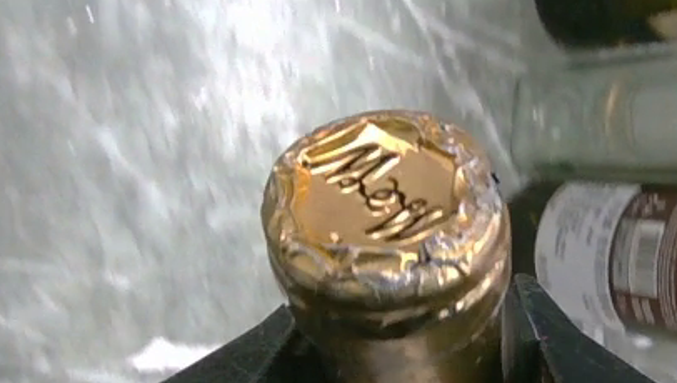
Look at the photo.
Looking at this photo, what's the depth of the bottle at (x=389, y=228)?
Answer: 9.4 centimetres
Depth of the spot at pixel (x=227, y=323) from the viewer?
Answer: 30.6 centimetres
does the spot at pixel (x=511, y=129) exceed 20 centimetres in distance from the camera
(yes/no)
Answer: yes
From this vantage point, how far off is the spot at pixel (x=631, y=29)?
Answer: 33.5 centimetres
Estimate depth: the spot at pixel (x=469, y=47).
Answer: 35.8 centimetres
Farther one, the spot at pixel (x=594, y=282) or the spot at pixel (x=351, y=307)?
Answer: the spot at pixel (x=594, y=282)
From where this photo was taken, how far away is the spot at pixel (x=404, y=144)?
Answer: 10.1 centimetres
What's the 3D distance the spot at pixel (x=594, y=282) to the bottle at (x=389, y=228)?
Answer: 23.6 centimetres
